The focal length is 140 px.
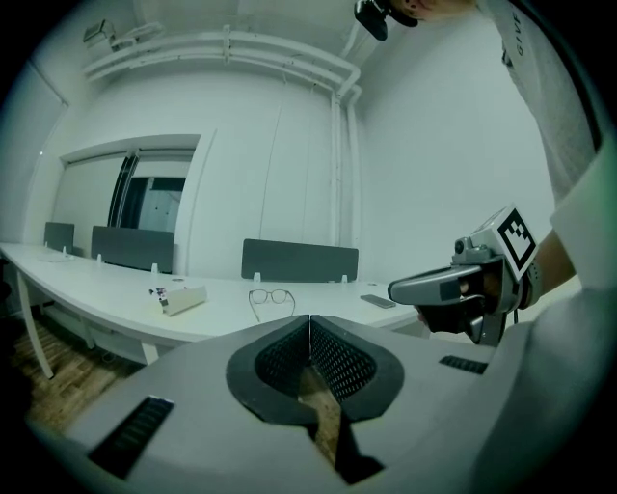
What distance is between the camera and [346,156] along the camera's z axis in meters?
1.301

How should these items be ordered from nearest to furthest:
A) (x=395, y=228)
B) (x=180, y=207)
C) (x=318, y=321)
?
1. (x=318, y=321)
2. (x=180, y=207)
3. (x=395, y=228)

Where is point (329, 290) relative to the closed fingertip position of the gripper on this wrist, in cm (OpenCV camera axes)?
(10.6, 20.1, 67.7)

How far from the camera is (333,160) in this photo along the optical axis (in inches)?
47.92

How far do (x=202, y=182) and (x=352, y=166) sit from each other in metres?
1.286

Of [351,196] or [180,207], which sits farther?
[351,196]

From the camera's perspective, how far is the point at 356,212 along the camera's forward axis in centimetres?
120.2

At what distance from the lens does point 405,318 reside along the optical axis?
1.515 ft

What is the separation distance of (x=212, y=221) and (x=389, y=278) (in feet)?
4.498

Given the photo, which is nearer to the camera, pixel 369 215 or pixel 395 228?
pixel 395 228

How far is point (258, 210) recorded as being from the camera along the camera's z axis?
1001 mm

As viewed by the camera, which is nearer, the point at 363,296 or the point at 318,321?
the point at 318,321

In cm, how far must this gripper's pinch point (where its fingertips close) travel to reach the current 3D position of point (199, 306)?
49.1

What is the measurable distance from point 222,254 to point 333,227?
0.826m

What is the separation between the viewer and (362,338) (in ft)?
0.231

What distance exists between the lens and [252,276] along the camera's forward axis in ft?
2.773

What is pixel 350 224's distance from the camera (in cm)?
123.3

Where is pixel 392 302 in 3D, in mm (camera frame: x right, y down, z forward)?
(373, 255, 572)

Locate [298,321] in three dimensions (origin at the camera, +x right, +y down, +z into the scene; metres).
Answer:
(-0.008, 0.056, 0.100)

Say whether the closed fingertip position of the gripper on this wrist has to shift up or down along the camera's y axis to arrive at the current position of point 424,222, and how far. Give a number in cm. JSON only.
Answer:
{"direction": "up", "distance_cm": 21.1}

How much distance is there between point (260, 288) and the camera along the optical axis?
71.5 cm

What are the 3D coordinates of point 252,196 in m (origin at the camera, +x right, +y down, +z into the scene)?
(-0.409, -0.354, 0.987)

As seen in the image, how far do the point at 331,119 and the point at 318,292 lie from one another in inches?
68.34

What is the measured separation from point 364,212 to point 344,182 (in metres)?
0.332

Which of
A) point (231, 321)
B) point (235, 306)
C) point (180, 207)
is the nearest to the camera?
point (231, 321)

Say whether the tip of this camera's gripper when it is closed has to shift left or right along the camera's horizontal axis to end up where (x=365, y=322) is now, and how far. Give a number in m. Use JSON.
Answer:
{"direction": "right", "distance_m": 0.171}

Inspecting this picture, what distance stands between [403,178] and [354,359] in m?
1.340
